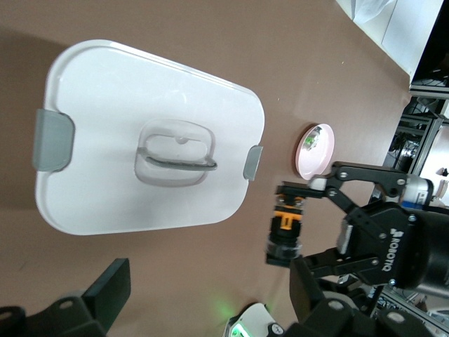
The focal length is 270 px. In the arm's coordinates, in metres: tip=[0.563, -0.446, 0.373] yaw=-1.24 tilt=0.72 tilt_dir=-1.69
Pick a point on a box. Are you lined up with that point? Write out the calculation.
Box: at (105, 189)
Going straight down, the gripper lands at: (102, 171)
Gap right in the picture ≈ 0.000 m
Gap up in the picture ≈ -0.025 m
Picture right, in the arm's axes = (cos(yaw), sin(yaw)) = (cos(-1.24), sin(-1.24)) = (0.325, -0.946)
Picture up, in the arm's axes = (-sin(yaw), cos(yaw)) = (0.946, 0.325)
Move = gap right × picture right + gap up × picture up = 0.000 × (0.325, -0.946) + (-0.025) × (0.946, 0.325) = (-0.024, -0.008) m
Target = tip + move = (0.563, -0.446) + (-0.024, -0.008) = (0.539, -0.454) m
Distance to move = √((-0.024)² + (-0.008)²) = 0.025 m
Lined up (within 0.02 m)? 0.025 ≥ 0.02, so no
